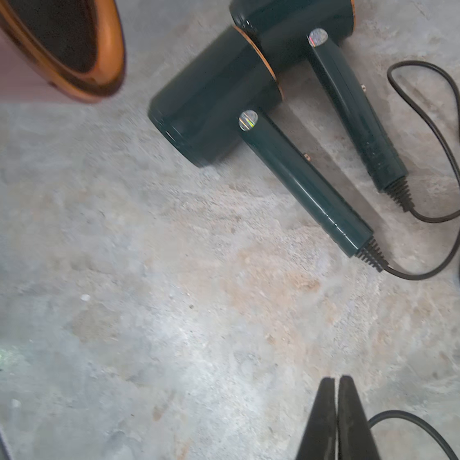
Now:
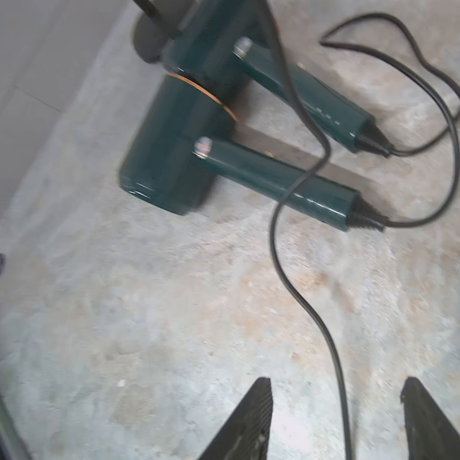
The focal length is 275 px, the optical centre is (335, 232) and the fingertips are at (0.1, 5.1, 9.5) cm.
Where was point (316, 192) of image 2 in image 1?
[340, 217]
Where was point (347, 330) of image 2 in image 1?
[321, 335]
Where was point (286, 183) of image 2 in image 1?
[312, 190]
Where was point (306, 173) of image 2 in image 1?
[334, 193]
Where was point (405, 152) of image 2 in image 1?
[422, 217]
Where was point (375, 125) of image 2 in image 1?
[406, 179]
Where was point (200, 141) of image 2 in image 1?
[247, 113]
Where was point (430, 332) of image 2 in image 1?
[385, 362]
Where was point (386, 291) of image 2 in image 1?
[363, 318]
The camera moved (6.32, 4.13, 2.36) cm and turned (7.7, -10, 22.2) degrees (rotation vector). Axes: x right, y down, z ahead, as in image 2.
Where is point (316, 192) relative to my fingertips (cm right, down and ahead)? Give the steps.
In image 1: (340, 217)
Lens distortion: small
With the camera's turn undone = (340, 217) rotated by (-7.7, 10, -22.2) degrees = (389, 243)
Shift in x = 389 - 316 = 73 px
Pixels from centre = 389 - 335 = 54 px
Depth = (focal length × move right - pixels from centre × move ahead) / shift = (275 × 6.32 - 54 × 2.36) / 73 = (1738 - 127.44) / 73 = 1610.56 / 73 = 22.1 cm
Right of the camera ≈ -1.5 cm
Down from the camera ≈ -3.0 cm
Offset = (right, down, depth) - fingertips = (-1.5, -3.0, 22.1) - (0.1, 5.1, 9.5) = (-1.6, -8.1, 12.6) cm
Would the fingertips close on that exact spot? no
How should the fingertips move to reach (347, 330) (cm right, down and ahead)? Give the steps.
In image 1: (321, 335)
Lens distortion: small
With the camera's turn undone = (321, 335) rotated by (-7.7, 10, -22.2) degrees = (420, 369)
Shift in x = 420 - 347 = 73 px
Pixels from centre = 420 - 335 = 85 px
Depth = (focal length × move right - pixels from centre × move ahead) / shift = (275 × 6.32 - 85 × 2.36) / 73 = (1738 - 200.6) / 73 = 1537.4 / 73 = 21.1 cm
Right of the camera ≈ 0.9 cm
Down from the camera ≈ 7.0 cm
Offset = (right, down, depth) - fingertips = (0.9, 7.0, 21.1) - (0.1, 5.1, 9.5) = (0.8, 1.9, 11.6) cm
Would the fingertips close on that exact spot? no
